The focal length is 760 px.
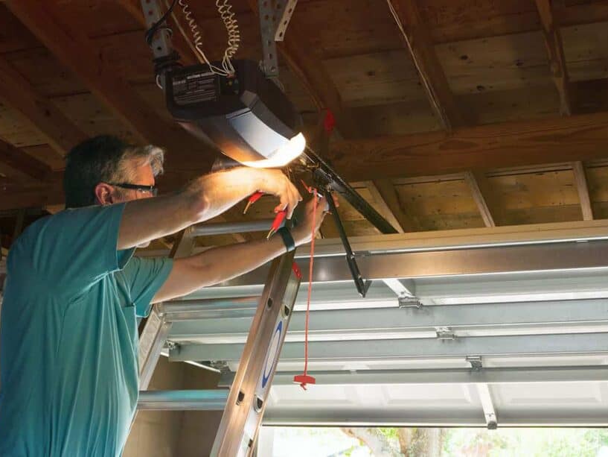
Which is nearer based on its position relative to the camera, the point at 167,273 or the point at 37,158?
the point at 167,273

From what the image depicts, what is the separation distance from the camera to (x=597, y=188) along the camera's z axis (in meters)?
3.59

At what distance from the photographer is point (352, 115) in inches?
130

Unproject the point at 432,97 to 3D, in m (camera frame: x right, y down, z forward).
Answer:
(0.47, -0.48, 2.76)

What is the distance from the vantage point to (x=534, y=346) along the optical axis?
3.40 meters

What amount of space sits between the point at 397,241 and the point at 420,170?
288 millimetres

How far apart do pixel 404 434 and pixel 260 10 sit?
11.5m

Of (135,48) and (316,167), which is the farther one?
(135,48)

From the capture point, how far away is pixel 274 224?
2.10 metres

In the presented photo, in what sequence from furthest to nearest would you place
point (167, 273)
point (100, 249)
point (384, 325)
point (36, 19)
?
point (384, 325), point (36, 19), point (167, 273), point (100, 249)

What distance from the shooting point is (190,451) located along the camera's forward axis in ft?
18.2

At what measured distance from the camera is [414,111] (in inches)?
129

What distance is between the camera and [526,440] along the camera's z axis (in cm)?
1548

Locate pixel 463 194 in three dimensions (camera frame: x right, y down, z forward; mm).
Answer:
(801, -168, 3813)

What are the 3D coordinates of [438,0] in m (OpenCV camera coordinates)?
(0.47, -0.80, 2.67)

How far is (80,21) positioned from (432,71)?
4.50 feet

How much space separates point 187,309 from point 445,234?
3.18 feet

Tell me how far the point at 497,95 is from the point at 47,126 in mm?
1860

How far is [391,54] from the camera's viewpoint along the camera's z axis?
295 cm

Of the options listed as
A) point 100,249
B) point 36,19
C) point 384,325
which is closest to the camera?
point 100,249

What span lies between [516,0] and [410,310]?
1.36 m

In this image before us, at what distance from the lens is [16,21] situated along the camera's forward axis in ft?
9.88

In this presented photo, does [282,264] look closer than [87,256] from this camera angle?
No
